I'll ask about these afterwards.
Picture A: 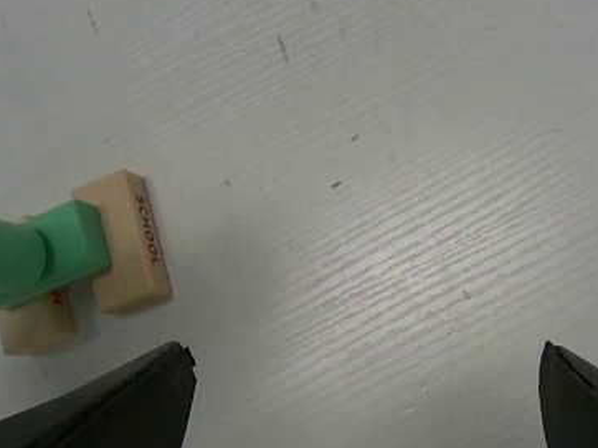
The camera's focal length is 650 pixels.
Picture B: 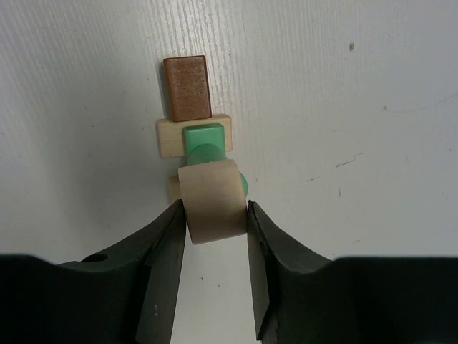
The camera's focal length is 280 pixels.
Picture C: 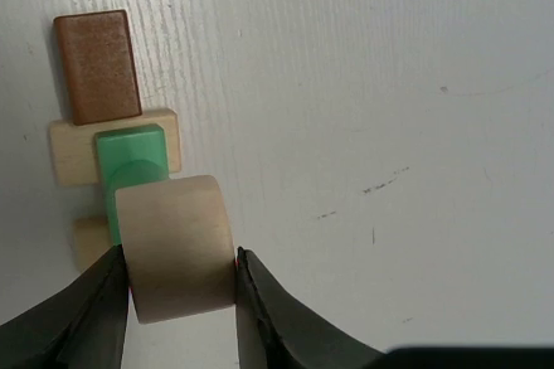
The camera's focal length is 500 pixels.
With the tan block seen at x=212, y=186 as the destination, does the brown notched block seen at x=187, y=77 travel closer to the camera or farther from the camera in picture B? closer
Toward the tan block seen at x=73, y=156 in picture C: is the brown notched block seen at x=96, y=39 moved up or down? down
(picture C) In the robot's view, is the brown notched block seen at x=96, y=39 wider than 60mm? No
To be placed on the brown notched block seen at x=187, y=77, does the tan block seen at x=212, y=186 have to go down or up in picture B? up
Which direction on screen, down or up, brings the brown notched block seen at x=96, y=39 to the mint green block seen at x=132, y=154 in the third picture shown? down
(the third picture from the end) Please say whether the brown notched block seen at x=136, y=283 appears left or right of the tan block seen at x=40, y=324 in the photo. right
